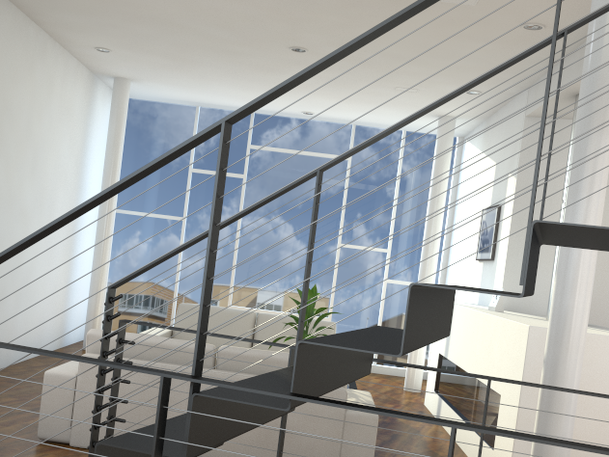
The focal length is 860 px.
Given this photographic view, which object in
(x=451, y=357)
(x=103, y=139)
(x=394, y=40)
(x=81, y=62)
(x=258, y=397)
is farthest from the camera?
(x=103, y=139)

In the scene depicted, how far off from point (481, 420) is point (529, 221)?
314 cm

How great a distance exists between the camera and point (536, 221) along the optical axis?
1856 mm

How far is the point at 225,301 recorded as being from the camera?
8.48 m

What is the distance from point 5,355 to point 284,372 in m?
3.95

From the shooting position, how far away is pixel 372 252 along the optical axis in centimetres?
849

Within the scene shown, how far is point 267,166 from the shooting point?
8532 mm

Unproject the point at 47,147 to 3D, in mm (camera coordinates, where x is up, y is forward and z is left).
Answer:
(613, 6434, 1933)

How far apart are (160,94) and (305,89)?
174 cm

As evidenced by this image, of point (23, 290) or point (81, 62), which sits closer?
point (23, 290)

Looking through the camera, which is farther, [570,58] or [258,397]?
[570,58]

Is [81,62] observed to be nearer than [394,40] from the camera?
No

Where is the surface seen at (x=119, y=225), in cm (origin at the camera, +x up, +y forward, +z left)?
(3, 851, 185)

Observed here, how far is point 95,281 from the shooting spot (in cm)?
743

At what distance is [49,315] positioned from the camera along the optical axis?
22.7ft

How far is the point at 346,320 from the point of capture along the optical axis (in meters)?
8.47

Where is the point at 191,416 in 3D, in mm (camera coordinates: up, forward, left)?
(-459, 2048, 275)

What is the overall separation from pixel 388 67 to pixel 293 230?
287 cm

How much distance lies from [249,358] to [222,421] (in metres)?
1.78

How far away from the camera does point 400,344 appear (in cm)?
221

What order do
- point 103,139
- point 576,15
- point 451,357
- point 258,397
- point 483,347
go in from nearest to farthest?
point 258,397
point 576,15
point 483,347
point 451,357
point 103,139

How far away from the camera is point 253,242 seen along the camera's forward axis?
27.9 ft

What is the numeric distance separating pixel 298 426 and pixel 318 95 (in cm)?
389
